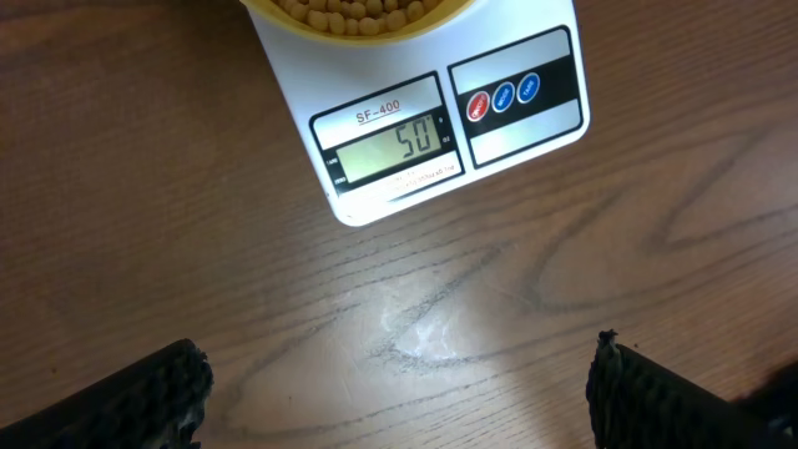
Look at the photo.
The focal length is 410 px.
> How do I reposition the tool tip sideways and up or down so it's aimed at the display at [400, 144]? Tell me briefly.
Just 0.0 centimetres to the right and 1.8 centimetres up.
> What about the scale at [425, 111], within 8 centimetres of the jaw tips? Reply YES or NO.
NO
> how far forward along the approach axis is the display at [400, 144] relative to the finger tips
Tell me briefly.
Approximately 13.3 centimetres.
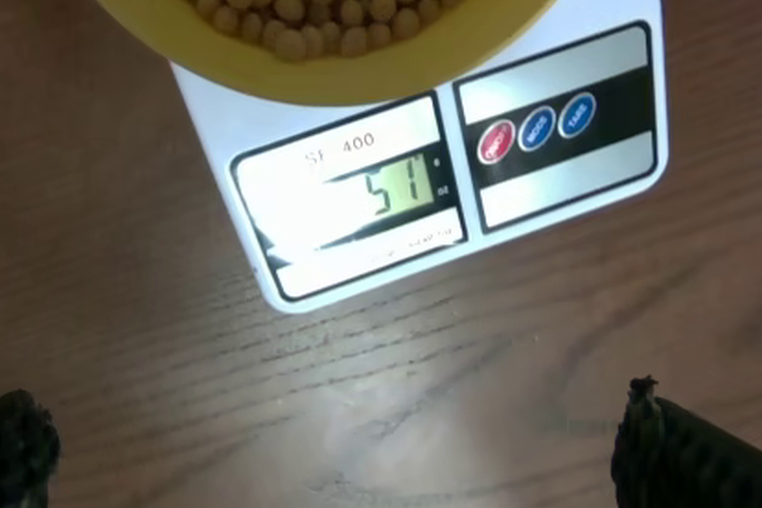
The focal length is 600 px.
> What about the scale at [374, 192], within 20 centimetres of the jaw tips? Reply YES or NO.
YES
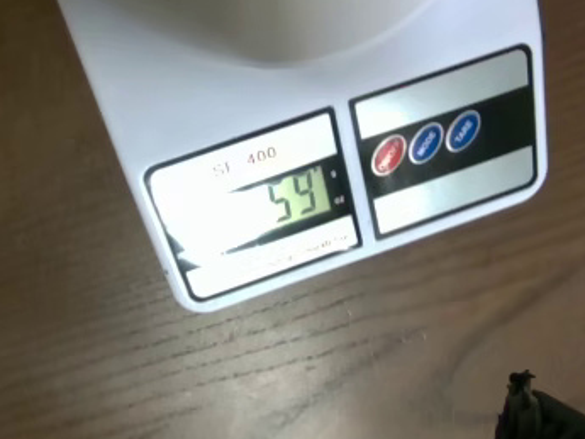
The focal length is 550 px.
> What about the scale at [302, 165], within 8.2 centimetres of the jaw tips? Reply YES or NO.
NO
